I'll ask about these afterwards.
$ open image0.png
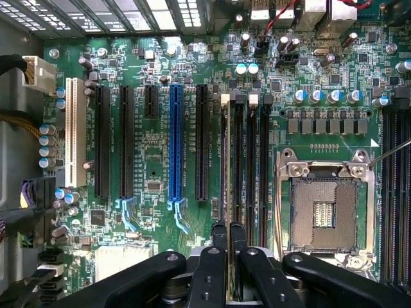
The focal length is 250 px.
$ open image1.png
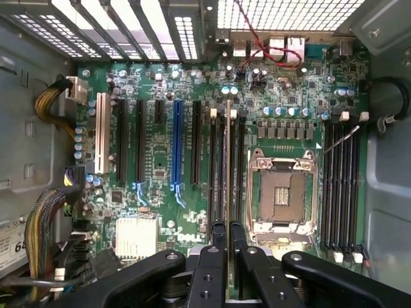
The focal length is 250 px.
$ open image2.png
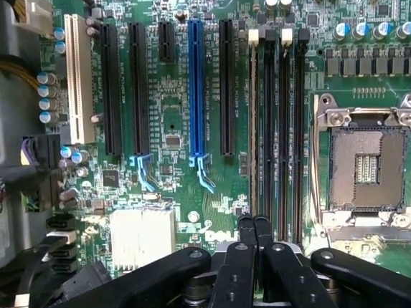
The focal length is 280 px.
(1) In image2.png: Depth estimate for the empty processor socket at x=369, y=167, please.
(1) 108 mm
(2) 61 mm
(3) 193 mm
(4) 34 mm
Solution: (3) 193 mm
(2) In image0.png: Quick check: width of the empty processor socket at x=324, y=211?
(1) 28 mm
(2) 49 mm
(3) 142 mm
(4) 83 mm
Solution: (2) 49 mm
